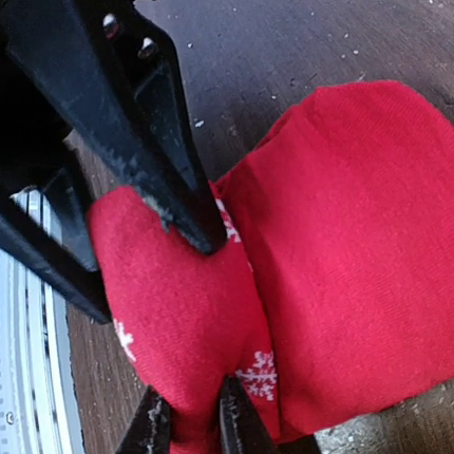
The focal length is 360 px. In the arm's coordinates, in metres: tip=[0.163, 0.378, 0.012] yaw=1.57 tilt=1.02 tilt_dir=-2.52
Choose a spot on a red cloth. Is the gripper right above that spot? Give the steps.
Red cloth: pixel (366, 210)
Spot straight below the gripper: (233, 387)
Error right in the image: about 0.051 m
Error up in the image: about 0.044 m
Image right, in the arm's axes = (cos(yaw), sin(yaw)) = (cos(1.57), sin(1.57)) = (0.001, 1.000)
Image up, in the arm's axes = (-sin(yaw), cos(yaw)) = (-1.000, 0.001)
Move = error right * image right + error up * image up = 0.051 * (0.001, 1.000) + 0.044 * (-1.000, 0.001) = (-0.044, 0.051) m
Target = tip + move = (0.163, 0.378) + (-0.044, 0.051) = (0.119, 0.429) m
Length of the move = sqrt((-0.044)^2 + 0.051^2) = 0.067 m
Lined up (within 0.02 m)? 0.067 >= 0.02, so no
